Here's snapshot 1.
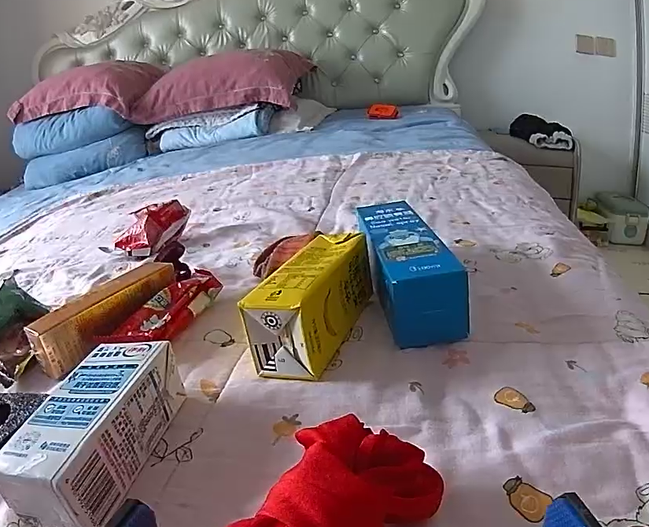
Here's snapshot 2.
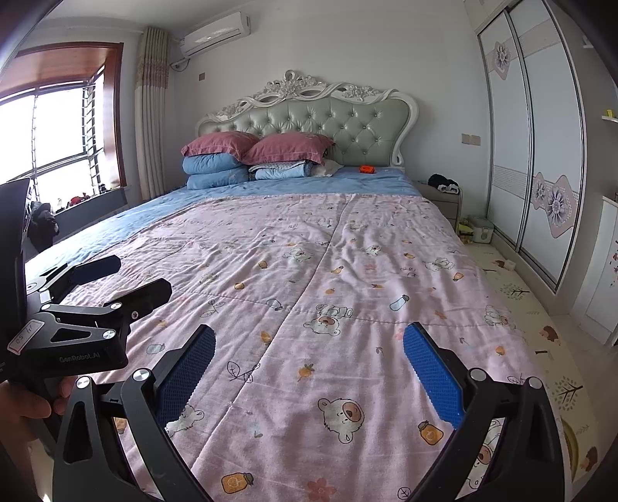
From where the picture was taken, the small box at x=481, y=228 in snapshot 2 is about sixty-two inches away.
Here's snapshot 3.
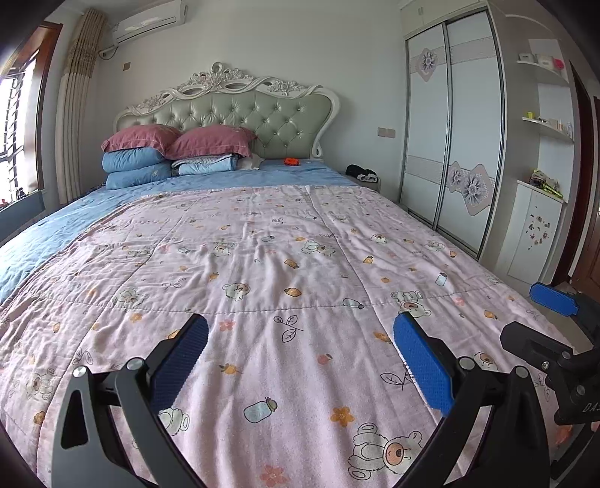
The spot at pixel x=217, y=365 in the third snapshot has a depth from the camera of seven inches.
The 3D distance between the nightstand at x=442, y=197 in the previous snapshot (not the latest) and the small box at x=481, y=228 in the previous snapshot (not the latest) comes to twenty inches.
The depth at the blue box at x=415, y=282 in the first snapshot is eleven inches.
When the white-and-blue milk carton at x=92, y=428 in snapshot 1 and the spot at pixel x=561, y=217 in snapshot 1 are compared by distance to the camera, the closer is the white-and-blue milk carton at x=92, y=428 in snapshot 1.
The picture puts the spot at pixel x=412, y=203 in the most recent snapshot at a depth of seventy-nine inches.
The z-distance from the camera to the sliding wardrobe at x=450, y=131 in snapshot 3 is fifty-three inches.
